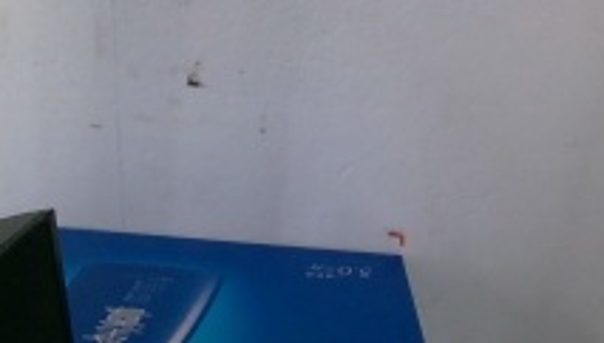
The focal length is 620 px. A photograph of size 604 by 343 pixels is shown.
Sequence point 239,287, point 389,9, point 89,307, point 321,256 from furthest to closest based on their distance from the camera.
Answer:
point 321,256
point 389,9
point 239,287
point 89,307

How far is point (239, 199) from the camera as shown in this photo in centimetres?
33.5

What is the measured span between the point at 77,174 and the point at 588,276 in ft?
0.943

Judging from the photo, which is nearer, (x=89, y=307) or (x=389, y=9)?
(x=89, y=307)

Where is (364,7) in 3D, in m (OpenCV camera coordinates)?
(0.031, -0.080, 0.308)

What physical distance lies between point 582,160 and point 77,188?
0.887ft

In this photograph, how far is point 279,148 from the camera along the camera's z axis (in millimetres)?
327

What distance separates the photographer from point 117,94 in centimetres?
32.3

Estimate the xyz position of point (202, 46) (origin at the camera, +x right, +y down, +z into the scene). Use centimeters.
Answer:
(-5.0, -6.2, 31.5)

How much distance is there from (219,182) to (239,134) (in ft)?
0.094

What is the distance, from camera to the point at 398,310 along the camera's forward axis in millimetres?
274

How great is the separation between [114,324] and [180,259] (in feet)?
0.238

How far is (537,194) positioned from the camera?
1.078 ft

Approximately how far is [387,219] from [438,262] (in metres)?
0.039

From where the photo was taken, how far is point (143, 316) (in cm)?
25.2

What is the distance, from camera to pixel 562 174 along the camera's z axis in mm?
326

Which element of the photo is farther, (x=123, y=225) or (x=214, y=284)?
(x=123, y=225)

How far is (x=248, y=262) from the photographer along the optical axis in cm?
31.4

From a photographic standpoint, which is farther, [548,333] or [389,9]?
[548,333]

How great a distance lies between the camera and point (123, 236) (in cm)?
33.6

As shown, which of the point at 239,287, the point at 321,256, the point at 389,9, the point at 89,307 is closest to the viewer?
the point at 89,307

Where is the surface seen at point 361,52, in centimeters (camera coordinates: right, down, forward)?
(3.0, -5.9, 31.3)

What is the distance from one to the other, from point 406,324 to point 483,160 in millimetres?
108
